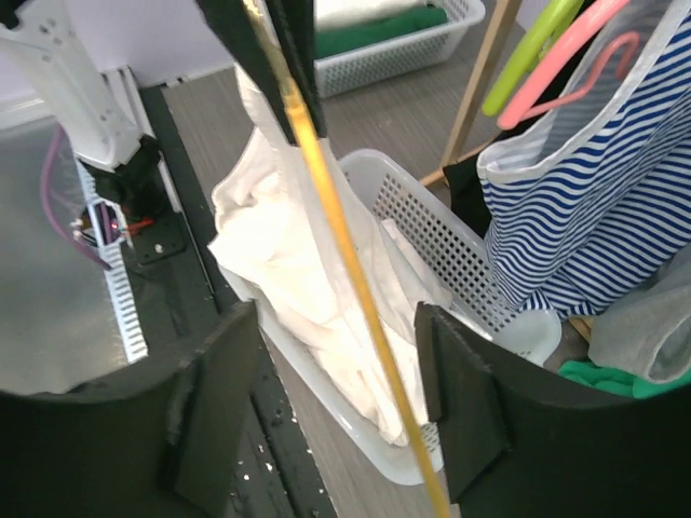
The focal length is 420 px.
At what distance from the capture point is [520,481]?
0.07 meters

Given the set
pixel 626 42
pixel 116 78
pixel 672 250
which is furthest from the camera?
pixel 116 78

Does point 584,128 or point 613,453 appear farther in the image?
point 584,128

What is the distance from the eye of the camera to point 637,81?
0.22 meters

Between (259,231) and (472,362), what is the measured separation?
1.487 feet

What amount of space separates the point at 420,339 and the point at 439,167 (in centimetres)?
55.5

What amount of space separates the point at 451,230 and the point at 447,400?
44.9 cm

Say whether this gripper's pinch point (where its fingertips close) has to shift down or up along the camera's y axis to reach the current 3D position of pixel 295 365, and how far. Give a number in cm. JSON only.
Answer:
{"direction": "down", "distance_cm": 9.5}

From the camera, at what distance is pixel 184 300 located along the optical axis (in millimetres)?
583

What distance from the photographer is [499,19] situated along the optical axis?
1.397 ft

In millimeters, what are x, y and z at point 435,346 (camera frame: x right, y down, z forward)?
(24, 24, 114)

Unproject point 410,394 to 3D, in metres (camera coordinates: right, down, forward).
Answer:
(0.072, 0.154, 0.479)

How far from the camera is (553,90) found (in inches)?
9.65

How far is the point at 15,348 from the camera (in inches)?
21.71

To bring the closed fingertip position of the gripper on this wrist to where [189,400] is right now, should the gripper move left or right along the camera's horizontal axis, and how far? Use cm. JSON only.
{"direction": "left", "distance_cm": 2.7}

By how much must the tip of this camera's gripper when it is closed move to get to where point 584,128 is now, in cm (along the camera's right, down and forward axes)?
(14.3, -9.5, 9.8)

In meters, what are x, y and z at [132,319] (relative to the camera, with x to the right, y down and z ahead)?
(-0.291, 0.083, 0.569)

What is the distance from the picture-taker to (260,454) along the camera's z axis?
0.51 metres

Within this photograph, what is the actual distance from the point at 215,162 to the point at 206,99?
0.464 feet

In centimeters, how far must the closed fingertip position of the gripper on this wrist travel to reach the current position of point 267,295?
35.3

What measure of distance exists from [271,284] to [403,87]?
477mm

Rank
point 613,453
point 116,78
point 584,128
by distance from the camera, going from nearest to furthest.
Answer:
point 613,453
point 584,128
point 116,78

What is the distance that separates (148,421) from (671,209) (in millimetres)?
491

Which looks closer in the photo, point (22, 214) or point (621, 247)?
point (621, 247)

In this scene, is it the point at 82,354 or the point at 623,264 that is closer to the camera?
the point at 623,264

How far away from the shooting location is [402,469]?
40.6cm

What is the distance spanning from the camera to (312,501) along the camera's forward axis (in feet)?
1.61
